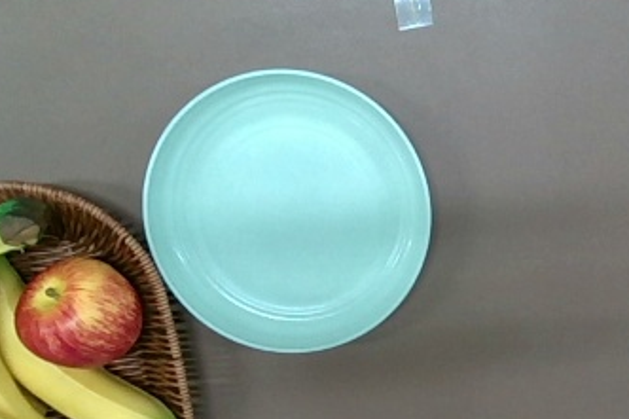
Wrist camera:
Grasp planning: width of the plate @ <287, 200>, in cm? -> 20 centimeters
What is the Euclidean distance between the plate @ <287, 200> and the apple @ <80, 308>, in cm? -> 16 centimeters
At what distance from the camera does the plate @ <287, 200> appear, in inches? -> 21 inches
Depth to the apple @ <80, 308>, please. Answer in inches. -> 19 inches
